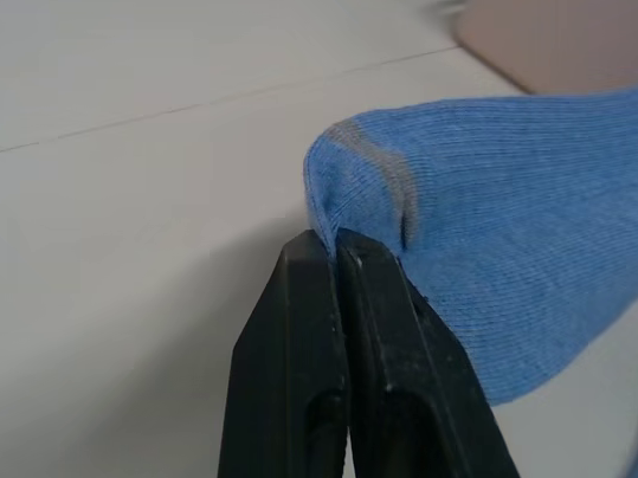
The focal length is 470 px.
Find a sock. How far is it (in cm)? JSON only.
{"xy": [517, 207], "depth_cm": 12.8}
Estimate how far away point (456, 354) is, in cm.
6.4
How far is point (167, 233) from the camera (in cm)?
17.3
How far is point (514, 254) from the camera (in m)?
0.121
